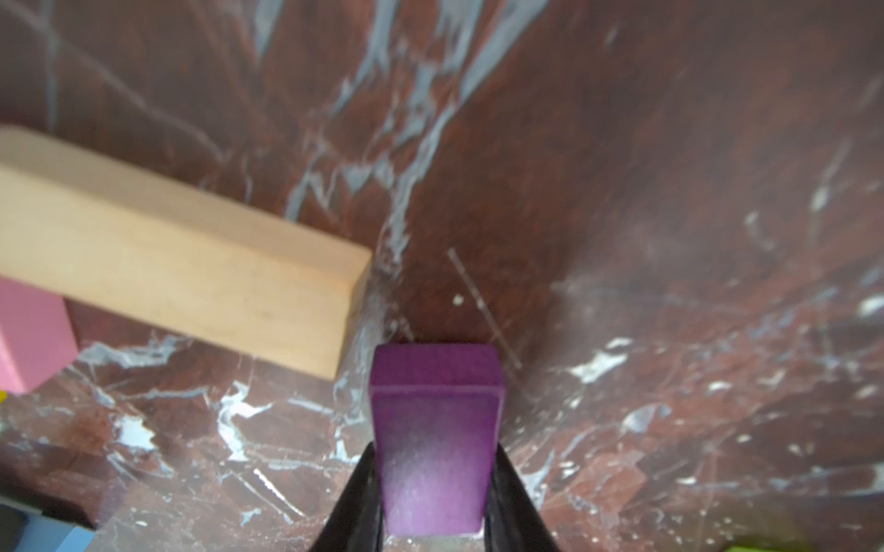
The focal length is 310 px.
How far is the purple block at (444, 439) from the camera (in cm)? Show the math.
Real span ~ 2.7 cm
Edges: (375, 439), (497, 439)
Apparent span = 497 - 375 = 122 px
Depth = focal length * real span / apparent span = 310 * 2.7 / 122 = 6.9 cm
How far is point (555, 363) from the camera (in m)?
0.077
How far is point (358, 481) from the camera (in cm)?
7.5
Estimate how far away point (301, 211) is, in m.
0.065
